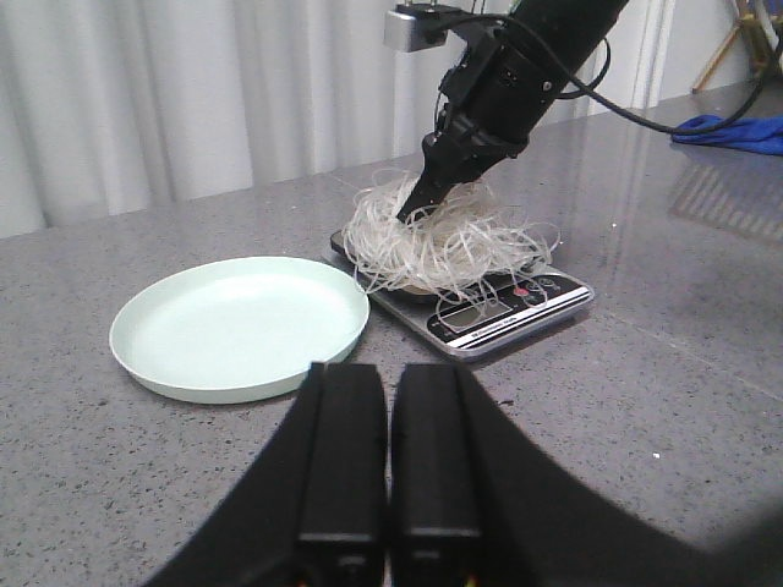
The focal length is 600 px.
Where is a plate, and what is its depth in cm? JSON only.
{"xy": [233, 330], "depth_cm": 45.6}
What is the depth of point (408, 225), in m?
0.448
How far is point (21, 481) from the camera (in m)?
0.329
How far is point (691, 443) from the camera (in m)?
0.352
